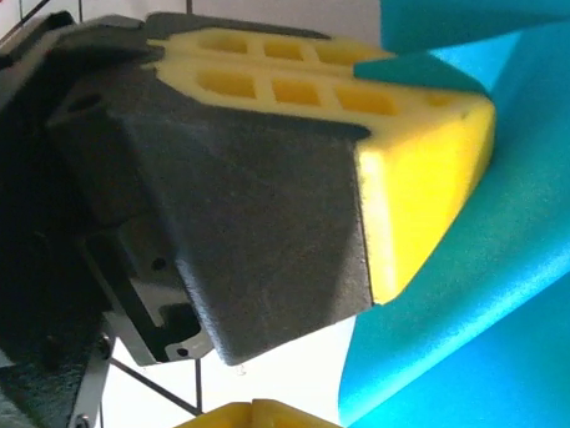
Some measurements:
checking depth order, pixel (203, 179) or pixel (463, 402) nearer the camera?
Pixel (203, 179), it seems.
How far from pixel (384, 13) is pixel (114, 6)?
Somewhere around 153 mm.
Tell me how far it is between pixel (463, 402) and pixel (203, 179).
Close to 77 mm.
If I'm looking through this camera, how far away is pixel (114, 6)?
223 mm, roughly.
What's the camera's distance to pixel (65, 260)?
I'd say 79 mm.
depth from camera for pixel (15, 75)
83 mm, roughly.
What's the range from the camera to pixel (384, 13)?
That's 118 mm.
